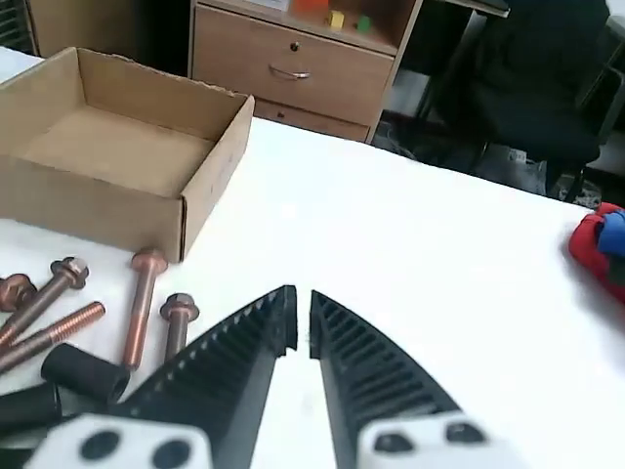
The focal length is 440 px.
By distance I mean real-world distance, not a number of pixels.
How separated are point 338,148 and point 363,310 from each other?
0.206m

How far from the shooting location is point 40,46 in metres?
1.032

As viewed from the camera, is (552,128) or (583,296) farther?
(552,128)

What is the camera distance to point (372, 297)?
0.298 m

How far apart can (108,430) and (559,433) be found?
0.257 metres

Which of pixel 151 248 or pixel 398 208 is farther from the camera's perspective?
pixel 398 208

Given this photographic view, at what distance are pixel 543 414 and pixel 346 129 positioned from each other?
1.038 m

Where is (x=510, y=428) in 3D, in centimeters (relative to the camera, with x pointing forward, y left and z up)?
(24.4, -10.4, -10.7)

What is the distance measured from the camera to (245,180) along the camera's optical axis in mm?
366

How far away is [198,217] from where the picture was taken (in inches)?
11.28

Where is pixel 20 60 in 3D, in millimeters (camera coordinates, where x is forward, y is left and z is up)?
(429, 294, 171)

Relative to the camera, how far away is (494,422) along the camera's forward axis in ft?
0.803

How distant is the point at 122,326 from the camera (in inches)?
9.33

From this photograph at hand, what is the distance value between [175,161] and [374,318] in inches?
8.02

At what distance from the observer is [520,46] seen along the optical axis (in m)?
1.614

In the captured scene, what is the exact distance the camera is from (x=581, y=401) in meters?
0.271

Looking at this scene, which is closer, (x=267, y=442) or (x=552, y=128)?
(x=267, y=442)

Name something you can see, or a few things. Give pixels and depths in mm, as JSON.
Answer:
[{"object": "white table", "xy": [440, 226], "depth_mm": 383}, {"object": "black office chair", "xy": [532, 88], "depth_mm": 1715}]
